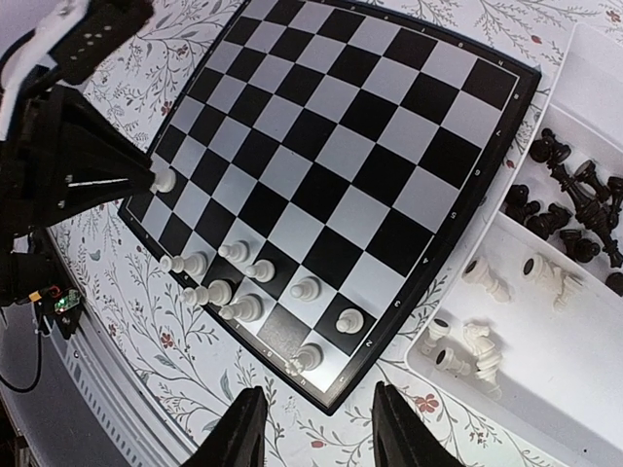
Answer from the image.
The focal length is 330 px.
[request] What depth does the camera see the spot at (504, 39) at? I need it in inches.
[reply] about 7.9 in
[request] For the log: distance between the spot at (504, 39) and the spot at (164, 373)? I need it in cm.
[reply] about 42.0 cm
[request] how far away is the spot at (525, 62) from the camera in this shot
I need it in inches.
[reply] about 7.6 in
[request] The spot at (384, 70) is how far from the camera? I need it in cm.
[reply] about 21.6 cm
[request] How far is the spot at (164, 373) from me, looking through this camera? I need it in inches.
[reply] about 11.1 in
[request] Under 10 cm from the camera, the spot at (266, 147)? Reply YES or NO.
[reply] NO
